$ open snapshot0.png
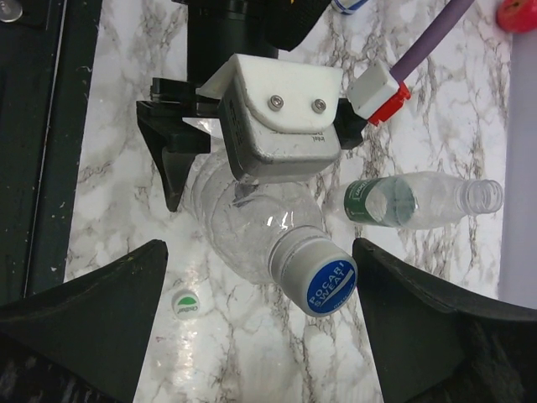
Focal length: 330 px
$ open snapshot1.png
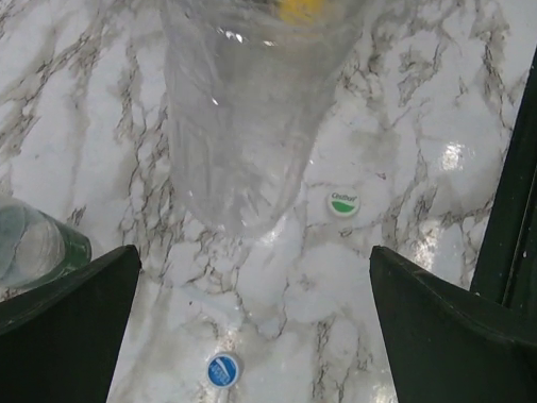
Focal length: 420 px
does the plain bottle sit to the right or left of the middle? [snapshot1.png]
left
